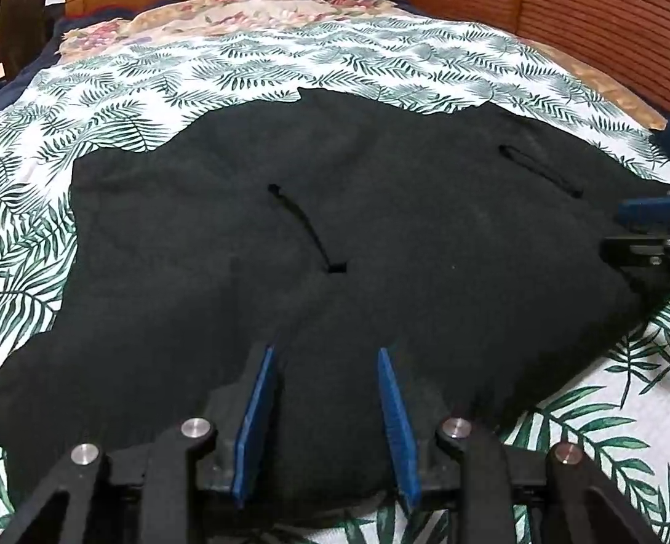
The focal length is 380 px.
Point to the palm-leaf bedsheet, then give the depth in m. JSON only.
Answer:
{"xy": [185, 96], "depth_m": 0.452}

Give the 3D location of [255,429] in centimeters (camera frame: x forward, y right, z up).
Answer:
(8.5, -1.9, -3.8)

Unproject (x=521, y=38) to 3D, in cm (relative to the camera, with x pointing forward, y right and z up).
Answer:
(70.0, 45.1, 55.4)

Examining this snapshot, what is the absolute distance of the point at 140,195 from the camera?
0.231m

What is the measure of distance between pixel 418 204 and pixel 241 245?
10.2cm

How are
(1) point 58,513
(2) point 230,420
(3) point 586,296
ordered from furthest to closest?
(3) point 586,296 → (2) point 230,420 → (1) point 58,513

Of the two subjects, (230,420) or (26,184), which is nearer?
(230,420)

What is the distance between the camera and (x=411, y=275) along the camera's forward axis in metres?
0.168

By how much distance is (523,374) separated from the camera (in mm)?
136

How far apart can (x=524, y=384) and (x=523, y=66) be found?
2.348ft

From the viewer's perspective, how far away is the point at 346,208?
213 millimetres

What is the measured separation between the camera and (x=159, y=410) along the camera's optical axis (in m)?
0.112

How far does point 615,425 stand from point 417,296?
122 millimetres

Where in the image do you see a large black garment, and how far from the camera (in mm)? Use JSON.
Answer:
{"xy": [333, 232], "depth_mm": 194}

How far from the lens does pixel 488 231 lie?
19.1 centimetres

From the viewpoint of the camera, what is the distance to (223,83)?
494mm

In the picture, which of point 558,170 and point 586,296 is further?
point 558,170

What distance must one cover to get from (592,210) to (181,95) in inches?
19.73

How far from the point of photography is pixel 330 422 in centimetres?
11.5
